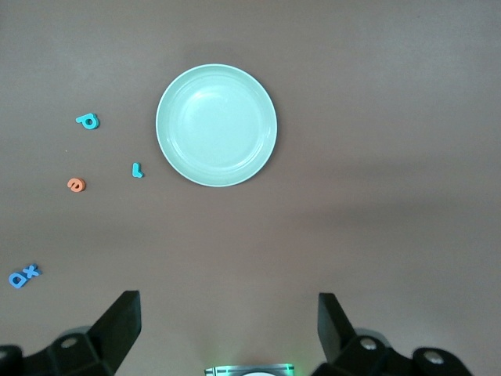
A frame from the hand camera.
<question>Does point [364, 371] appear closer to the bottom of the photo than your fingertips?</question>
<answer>Yes.</answer>
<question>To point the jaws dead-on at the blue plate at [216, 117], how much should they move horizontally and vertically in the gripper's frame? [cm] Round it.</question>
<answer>It's 5 centimetres left and 14 centimetres up.</answer>
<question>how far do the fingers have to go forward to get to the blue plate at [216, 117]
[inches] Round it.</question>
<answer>Around 15 inches forward.</answer>
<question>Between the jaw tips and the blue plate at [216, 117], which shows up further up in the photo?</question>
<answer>The blue plate at [216, 117] is further up in the photo.</answer>
